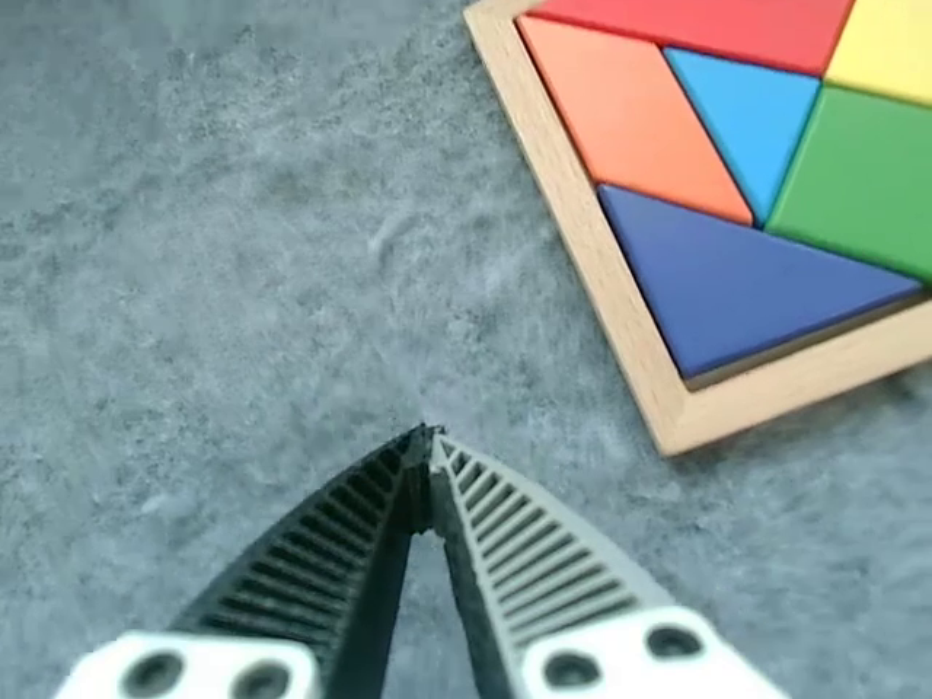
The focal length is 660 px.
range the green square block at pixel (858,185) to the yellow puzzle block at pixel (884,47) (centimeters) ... 3.2
